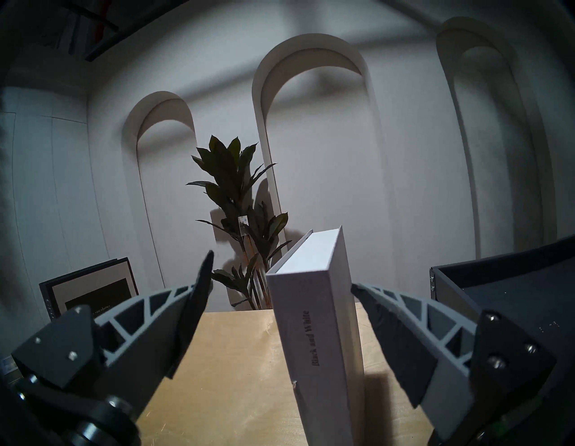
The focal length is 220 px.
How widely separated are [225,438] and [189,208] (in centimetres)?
182.1

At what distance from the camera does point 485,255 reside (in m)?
1.39

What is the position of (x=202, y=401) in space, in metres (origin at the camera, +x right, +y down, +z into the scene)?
(-0.145, 0.315, 0.342)

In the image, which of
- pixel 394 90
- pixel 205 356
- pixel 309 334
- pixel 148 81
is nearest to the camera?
pixel 309 334

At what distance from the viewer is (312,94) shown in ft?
5.09

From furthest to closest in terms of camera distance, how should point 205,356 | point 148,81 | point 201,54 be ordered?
point 148,81 > point 201,54 > point 205,356

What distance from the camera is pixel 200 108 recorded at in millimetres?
1548

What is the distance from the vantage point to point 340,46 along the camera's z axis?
135.9cm

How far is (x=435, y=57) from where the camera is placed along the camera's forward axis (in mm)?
1159

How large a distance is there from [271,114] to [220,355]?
1.63m

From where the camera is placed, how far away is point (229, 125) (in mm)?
1516

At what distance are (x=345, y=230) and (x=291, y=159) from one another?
0.67 metres

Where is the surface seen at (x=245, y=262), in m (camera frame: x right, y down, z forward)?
(-0.292, 0.284, 1.616)

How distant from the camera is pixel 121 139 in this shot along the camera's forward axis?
5.709ft

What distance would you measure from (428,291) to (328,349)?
1567 millimetres

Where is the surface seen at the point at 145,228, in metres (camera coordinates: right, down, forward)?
(-1.297, 0.043, 1.944)

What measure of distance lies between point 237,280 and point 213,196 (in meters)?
0.56

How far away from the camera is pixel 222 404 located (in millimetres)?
332

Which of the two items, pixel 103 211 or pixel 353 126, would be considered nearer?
pixel 353 126

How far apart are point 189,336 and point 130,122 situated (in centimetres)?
234.6

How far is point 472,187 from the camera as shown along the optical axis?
4.510 ft

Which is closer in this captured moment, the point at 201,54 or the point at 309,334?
the point at 309,334

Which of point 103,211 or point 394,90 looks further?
point 103,211
